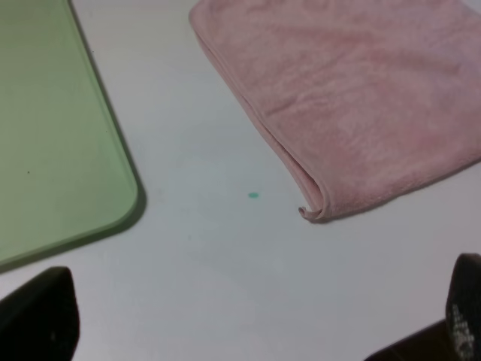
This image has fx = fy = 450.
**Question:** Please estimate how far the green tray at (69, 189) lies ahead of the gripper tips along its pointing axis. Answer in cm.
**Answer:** about 26.4 centimeters

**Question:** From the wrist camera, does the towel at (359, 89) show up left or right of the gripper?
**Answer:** right

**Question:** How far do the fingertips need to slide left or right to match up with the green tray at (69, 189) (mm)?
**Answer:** left by 154 millimeters

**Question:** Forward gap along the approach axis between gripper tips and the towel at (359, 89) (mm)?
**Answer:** about 381 millimeters

